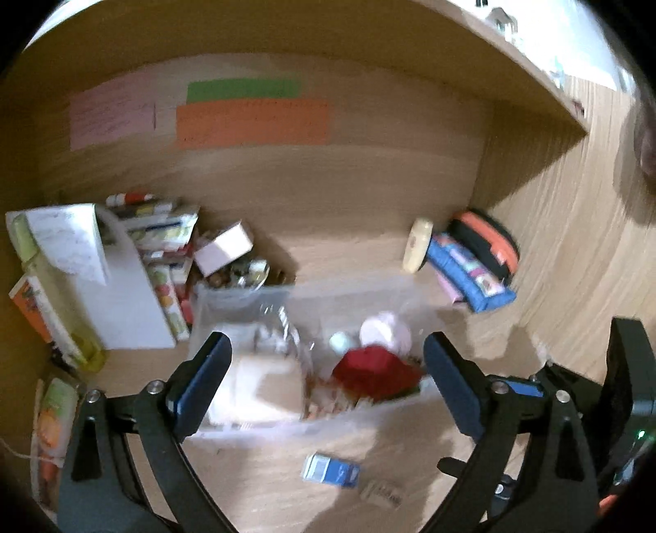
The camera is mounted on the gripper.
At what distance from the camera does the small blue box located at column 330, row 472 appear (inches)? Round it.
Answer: 7 inches
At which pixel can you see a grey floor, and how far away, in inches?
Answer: not found
